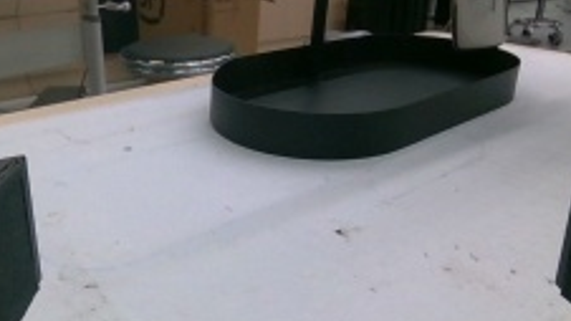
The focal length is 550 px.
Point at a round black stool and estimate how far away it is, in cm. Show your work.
Position in the image: (185, 56)
Endpoints: (128, 64), (233, 48)
Apparent span = sqrt((233 - 128)^2 + (64 - 48)^2) = 106 px
True span ≈ 27.4 cm
Depth = focal length * true span / apparent span = 550 * 27.4 / 106 = 142.2 cm
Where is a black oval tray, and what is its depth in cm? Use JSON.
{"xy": [344, 99], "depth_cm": 44.9}
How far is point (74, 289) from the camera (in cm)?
21.7
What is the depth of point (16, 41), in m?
1.845
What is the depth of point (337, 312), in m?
0.206
